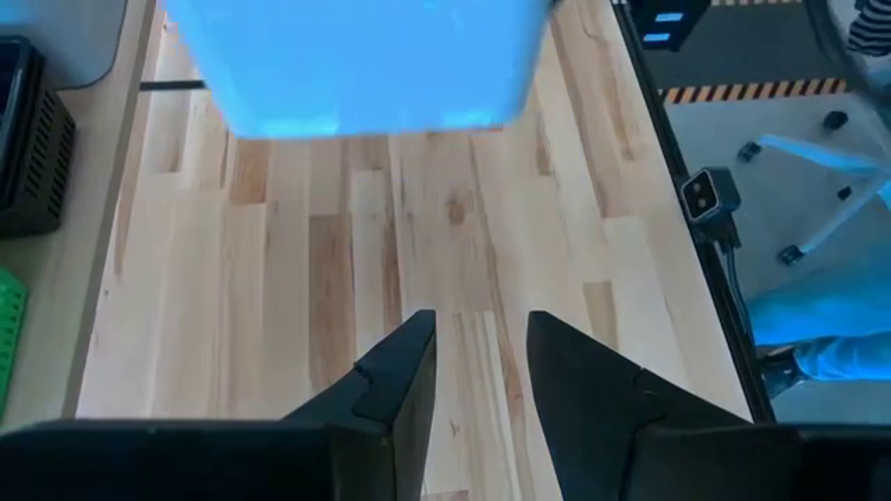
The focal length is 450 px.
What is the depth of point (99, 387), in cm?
39.6
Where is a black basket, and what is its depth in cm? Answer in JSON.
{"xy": [35, 117], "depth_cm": 26.6}
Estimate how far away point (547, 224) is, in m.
0.49
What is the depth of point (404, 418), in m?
0.06
